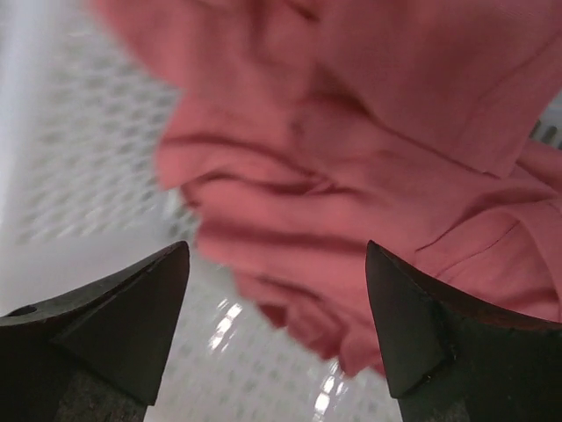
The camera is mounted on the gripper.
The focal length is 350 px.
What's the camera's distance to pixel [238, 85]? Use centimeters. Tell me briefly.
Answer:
The camera sees pixel [238, 85] at a depth of 17.7 cm.
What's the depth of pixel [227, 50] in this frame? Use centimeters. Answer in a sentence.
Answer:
From the viewpoint of this photo, pixel [227, 50] is 16.7 cm away.
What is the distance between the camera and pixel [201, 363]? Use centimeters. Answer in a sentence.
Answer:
The estimated depth of pixel [201, 363] from the camera is 27.3 cm.
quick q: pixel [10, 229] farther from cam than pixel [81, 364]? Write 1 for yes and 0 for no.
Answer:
1
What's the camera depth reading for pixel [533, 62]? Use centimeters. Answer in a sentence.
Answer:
From the viewpoint of this photo, pixel [533, 62] is 15.6 cm away.
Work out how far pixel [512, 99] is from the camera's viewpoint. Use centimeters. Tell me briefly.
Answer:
The depth of pixel [512, 99] is 16.0 cm.
